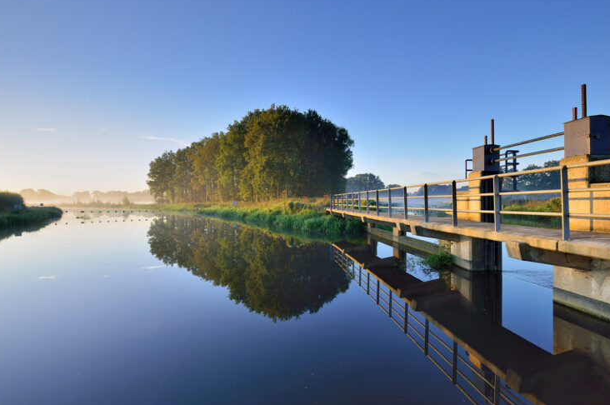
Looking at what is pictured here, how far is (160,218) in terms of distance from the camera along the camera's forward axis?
4211 cm

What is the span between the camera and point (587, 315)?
5869 mm

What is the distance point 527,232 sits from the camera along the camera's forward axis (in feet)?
20.5

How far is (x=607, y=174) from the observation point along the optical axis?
631cm

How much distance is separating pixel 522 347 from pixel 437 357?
1598mm

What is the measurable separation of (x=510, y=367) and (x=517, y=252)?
2.32 meters

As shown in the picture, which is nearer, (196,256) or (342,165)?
(196,256)

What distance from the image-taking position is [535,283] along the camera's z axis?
8933 millimetres

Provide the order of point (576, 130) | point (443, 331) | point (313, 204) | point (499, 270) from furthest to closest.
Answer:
point (313, 204)
point (499, 270)
point (576, 130)
point (443, 331)

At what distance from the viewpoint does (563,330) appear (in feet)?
18.2

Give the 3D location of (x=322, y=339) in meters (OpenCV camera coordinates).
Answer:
(0.34, 2.78, 5.72)

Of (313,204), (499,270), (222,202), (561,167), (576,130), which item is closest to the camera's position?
(561,167)

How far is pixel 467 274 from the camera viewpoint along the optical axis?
9392 mm

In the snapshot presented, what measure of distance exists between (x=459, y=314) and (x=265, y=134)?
121 feet

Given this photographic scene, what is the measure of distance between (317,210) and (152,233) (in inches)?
573

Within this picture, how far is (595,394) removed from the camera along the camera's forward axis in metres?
3.70

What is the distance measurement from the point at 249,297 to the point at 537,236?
23.3 ft

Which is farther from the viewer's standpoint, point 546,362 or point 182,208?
point 182,208

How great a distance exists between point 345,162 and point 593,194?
4545cm

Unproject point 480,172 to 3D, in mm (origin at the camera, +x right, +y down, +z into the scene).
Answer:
(6459, -1130, 10216)

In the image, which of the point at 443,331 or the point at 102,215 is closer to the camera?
the point at 443,331

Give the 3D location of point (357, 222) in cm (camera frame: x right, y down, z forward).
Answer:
(406, 149, 2157)

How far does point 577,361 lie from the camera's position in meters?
4.52
